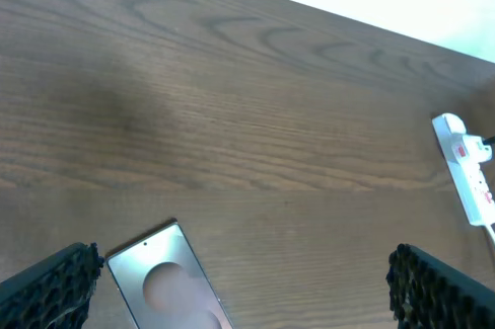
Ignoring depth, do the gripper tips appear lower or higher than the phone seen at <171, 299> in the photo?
higher
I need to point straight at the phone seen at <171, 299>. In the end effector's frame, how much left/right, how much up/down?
left by 0.069 m, then down by 0.194 m
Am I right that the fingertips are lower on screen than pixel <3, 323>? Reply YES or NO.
NO
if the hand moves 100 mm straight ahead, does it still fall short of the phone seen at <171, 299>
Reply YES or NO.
YES
